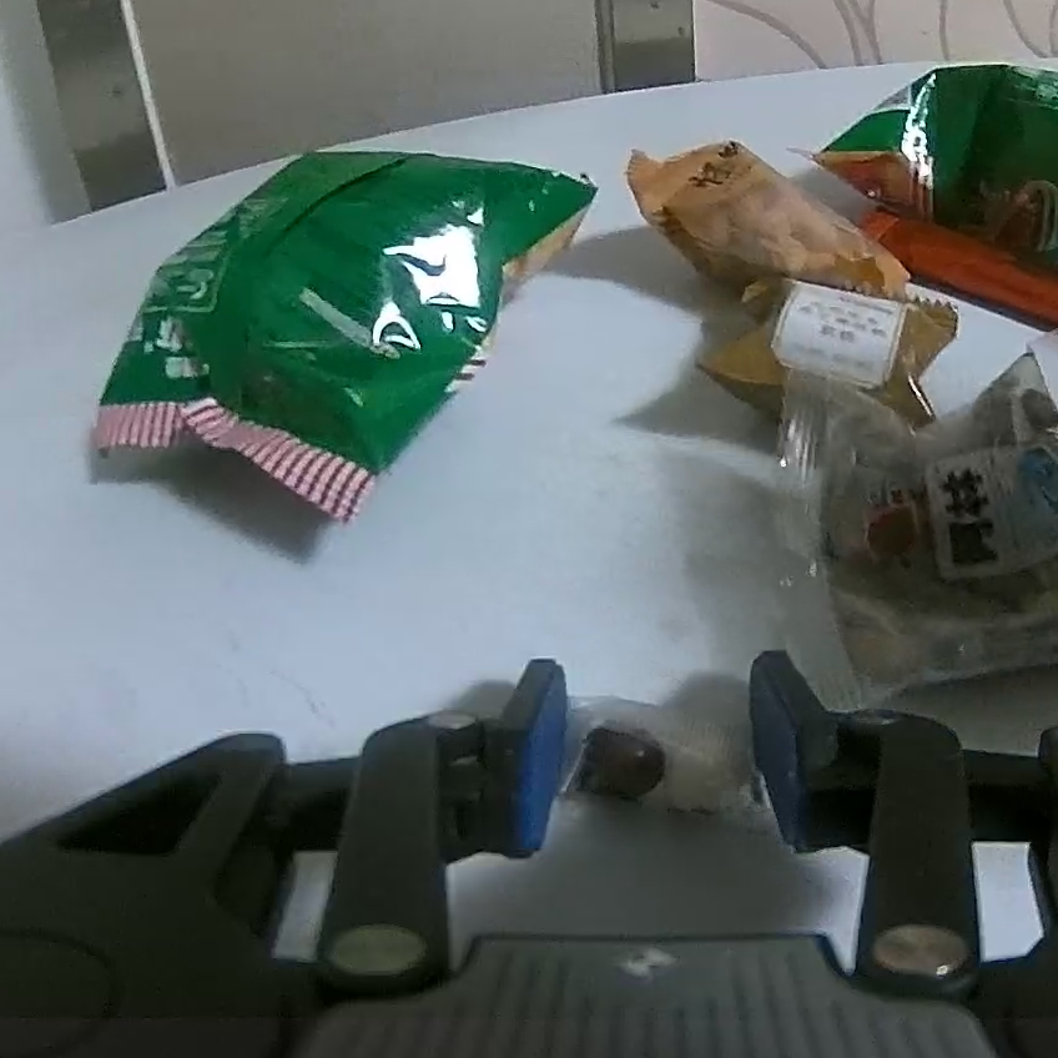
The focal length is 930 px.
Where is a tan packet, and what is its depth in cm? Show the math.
Location: (736, 217)
Edge pixels: (725, 283), (795, 185)
Apparent span = √((795 - 725)² + (283 - 185)²) = 120 px
Real span ≈ 3.7 cm
Depth = focal length × real span / apparent span = 930 × 3.7 / 120 = 28.7 cm
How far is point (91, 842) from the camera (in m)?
0.072
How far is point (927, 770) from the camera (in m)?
0.090
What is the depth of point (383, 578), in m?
0.201
